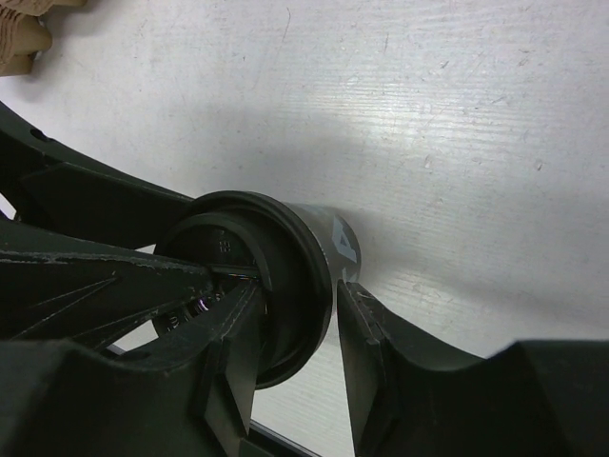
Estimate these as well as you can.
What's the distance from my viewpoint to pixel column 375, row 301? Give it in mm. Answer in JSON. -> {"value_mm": 116}
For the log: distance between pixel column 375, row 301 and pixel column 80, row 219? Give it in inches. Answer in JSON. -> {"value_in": 5.6}
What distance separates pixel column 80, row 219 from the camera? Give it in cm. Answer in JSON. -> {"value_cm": 17.3}
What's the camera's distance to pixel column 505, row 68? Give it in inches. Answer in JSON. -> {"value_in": 7.3}
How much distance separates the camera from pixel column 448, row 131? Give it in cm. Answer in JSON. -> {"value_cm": 20.2}
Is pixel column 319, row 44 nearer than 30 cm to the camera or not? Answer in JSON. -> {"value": true}
